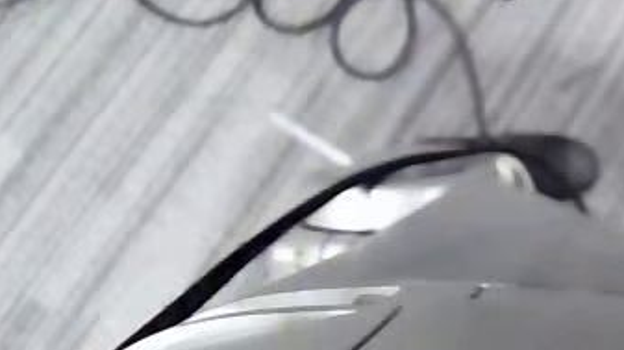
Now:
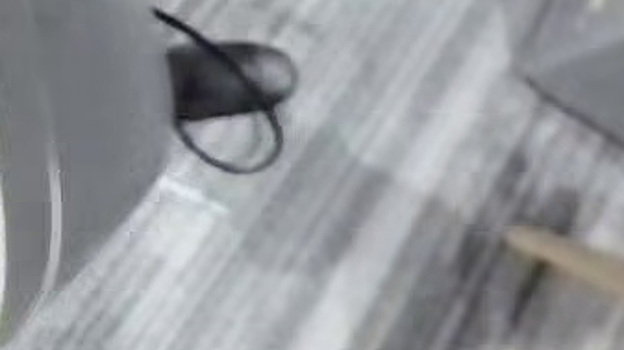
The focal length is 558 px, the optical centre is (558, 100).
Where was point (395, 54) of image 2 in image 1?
out of view
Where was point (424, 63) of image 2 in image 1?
out of view
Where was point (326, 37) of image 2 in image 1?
[620, 114]
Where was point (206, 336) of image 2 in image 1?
out of view
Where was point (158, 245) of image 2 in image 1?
hidden
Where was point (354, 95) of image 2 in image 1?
out of view
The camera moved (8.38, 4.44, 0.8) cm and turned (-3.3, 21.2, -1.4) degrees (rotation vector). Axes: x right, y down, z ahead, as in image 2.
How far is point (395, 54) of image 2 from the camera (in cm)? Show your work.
Match in image 1: out of view, so can't triangulate
Depth ≈ 60.8 cm
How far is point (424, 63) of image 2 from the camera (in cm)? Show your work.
Match in image 1: out of view, so can't triangulate
Depth ≈ 62.2 cm
